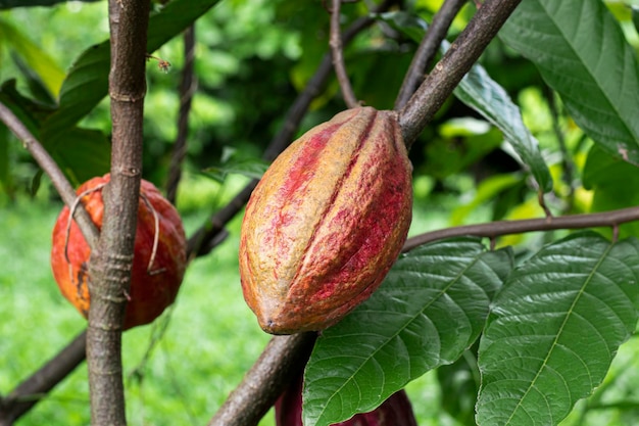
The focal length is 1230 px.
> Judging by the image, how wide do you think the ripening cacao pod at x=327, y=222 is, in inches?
Something like 3.5 inches.
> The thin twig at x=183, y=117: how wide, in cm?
Probably around 1.0 centimetres.
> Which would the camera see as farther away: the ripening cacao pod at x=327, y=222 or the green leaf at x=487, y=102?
My answer is the green leaf.
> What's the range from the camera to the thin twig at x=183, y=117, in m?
It's 1.511 metres away.
